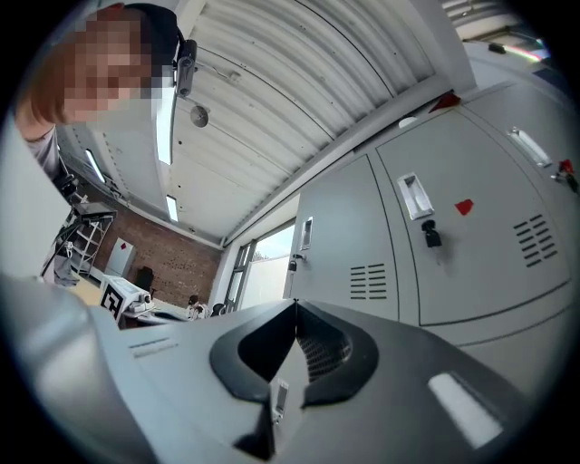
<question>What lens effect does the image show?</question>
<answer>Strong fisheye distortion with dark corners</answer>
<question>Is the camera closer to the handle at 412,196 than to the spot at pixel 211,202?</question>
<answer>yes</answer>
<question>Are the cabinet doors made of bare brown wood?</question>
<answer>No, the cabinet doors are grey and look like metal.</answer>
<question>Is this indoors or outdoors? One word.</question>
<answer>Indoors</answer>
